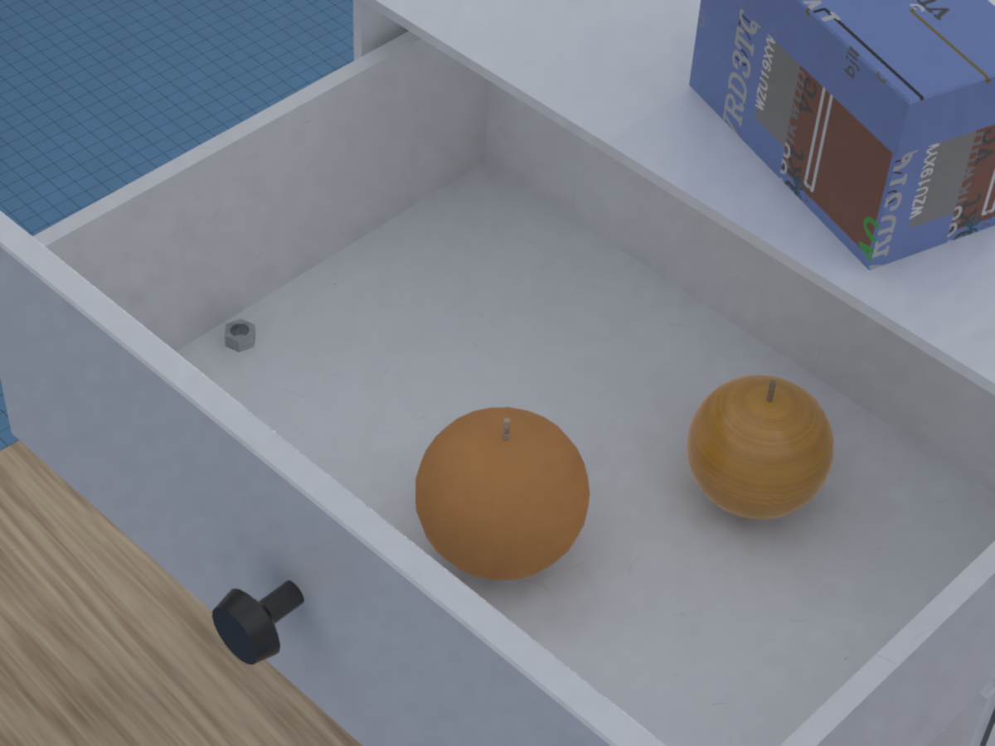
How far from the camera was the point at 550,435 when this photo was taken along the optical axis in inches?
28.97

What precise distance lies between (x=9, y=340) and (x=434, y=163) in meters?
0.244

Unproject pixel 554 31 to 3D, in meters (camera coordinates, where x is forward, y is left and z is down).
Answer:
(0.810, -0.024, -0.145)

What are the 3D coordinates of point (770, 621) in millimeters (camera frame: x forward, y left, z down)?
(751, -108, 98)

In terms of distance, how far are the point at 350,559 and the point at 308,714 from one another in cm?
41.7

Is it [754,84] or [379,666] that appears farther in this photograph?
[754,84]

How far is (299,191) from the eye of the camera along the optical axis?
0.847 m

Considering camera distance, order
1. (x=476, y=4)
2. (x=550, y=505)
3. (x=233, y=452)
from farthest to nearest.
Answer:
(x=476, y=4)
(x=550, y=505)
(x=233, y=452)

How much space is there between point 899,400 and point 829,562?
8.7 cm

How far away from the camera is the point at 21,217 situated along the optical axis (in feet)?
7.775

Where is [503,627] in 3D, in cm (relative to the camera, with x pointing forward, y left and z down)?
(59.7, -0.2, 7.9)

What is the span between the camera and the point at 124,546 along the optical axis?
1.103 metres

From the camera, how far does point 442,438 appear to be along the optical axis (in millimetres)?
739

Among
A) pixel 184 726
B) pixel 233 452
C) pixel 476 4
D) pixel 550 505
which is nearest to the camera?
pixel 233 452

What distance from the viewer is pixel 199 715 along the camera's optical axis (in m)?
1.023

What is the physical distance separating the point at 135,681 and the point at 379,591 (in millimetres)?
448

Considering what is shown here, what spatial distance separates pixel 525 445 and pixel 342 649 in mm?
110

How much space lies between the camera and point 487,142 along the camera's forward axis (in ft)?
3.070

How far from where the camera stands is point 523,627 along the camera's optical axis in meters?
0.744

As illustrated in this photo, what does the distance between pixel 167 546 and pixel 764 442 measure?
237 mm

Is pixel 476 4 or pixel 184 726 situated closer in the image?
pixel 476 4

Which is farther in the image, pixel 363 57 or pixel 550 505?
pixel 363 57

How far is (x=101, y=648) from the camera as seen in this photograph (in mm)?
1051
